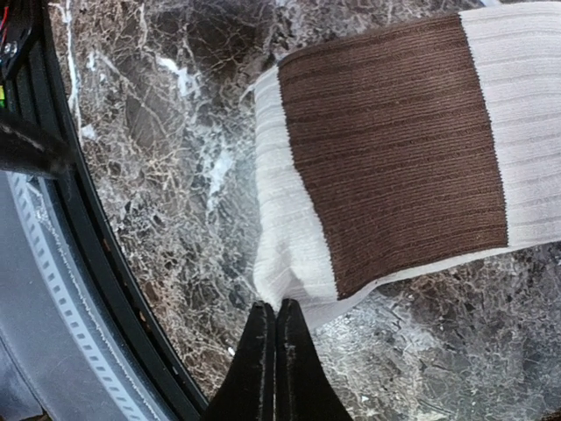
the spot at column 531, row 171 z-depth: 68 millimetres
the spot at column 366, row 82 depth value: 83 millimetres
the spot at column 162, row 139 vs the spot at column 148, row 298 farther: The spot at column 148, row 298
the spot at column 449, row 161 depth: 79 millimetres
